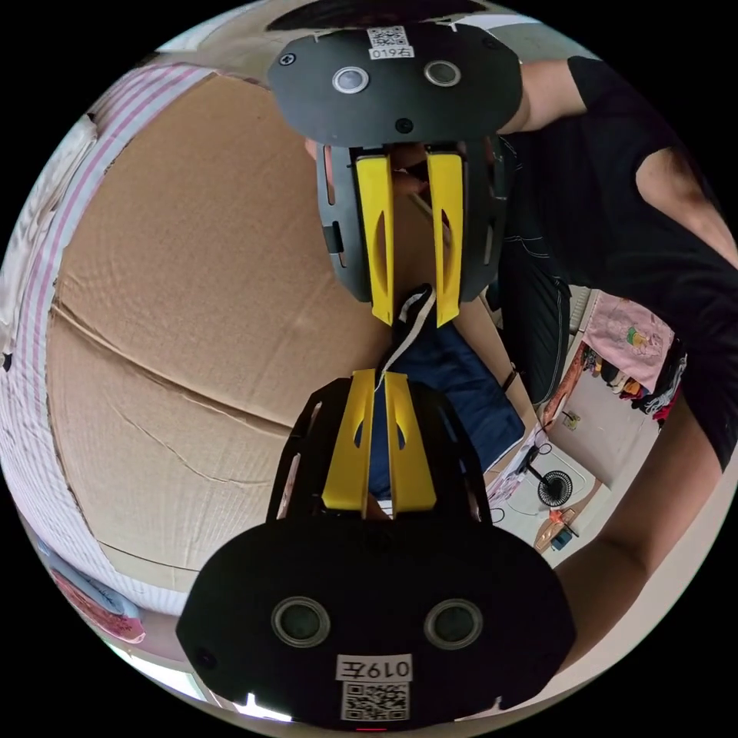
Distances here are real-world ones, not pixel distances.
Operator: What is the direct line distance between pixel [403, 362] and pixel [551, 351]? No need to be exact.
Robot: 57 centimetres.
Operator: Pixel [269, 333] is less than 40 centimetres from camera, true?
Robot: Yep.
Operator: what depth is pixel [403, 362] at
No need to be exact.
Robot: 27 centimetres.
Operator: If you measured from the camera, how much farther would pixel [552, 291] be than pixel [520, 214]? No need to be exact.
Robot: 10 centimetres.
